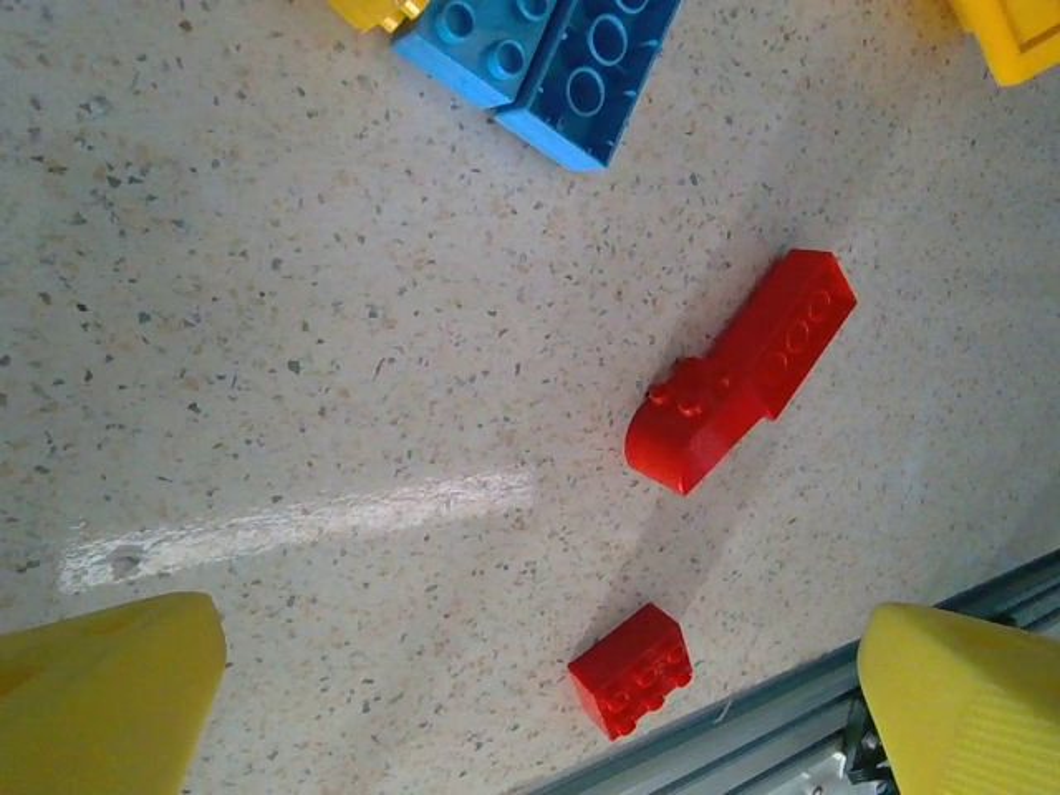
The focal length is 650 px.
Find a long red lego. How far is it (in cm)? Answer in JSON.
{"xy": [698, 414], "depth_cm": 23.3}
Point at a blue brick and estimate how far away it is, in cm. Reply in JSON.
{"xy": [598, 50], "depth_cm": 18.2}
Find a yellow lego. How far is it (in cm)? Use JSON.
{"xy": [1017, 32], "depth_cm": 25.7}
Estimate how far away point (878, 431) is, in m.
0.347
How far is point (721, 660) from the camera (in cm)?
32.8
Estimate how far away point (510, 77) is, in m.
0.168
